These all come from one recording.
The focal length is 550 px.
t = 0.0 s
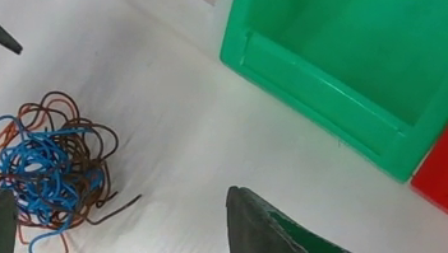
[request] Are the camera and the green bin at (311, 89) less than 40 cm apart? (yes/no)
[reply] yes
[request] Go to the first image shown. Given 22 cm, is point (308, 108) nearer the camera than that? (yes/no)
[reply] no
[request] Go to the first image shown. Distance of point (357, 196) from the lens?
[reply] 31.4 cm
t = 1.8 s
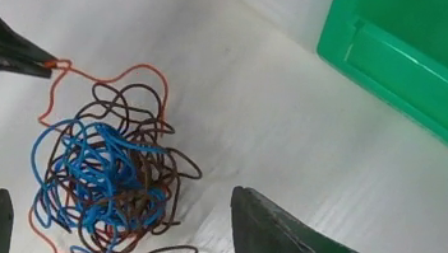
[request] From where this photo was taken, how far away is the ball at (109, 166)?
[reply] 27.8 cm
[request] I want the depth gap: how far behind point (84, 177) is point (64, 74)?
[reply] 8.2 cm
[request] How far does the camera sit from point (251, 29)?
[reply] 32.0 cm
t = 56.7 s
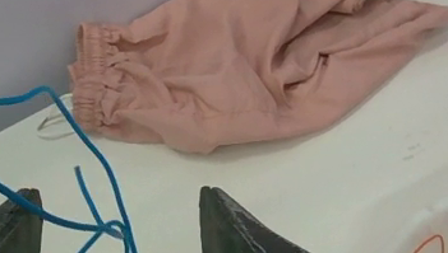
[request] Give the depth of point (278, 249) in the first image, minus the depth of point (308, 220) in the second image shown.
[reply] -17.8 cm
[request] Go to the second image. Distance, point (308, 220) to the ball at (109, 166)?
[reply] 10.2 cm
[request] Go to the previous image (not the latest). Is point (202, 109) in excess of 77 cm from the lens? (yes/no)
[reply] no
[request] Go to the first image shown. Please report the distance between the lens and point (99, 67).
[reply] 38.2 cm
